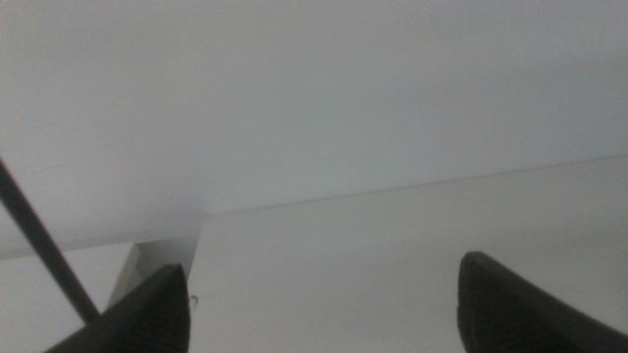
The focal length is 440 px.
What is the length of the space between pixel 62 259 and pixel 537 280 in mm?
496

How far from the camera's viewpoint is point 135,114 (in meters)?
0.606

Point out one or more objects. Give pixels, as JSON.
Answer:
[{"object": "thin dark cable", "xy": [44, 244]}]

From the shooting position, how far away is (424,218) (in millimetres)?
611

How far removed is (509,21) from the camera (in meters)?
0.560

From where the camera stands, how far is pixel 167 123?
614 millimetres

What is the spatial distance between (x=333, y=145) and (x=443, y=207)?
178mm

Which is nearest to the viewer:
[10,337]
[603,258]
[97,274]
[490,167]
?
[603,258]

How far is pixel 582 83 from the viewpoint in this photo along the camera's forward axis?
2.003ft

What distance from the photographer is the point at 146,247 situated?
733 millimetres

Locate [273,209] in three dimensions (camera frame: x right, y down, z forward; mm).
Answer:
(-70, 47, 683)

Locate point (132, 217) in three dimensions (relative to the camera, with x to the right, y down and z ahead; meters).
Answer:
(-0.291, 0.060, 0.698)

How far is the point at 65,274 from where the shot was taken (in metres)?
0.439

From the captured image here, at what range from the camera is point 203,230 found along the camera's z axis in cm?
67.1

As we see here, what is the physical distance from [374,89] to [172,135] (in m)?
0.288

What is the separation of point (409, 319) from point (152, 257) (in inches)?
18.15

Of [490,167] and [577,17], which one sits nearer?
[577,17]

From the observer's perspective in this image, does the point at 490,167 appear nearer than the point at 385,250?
No
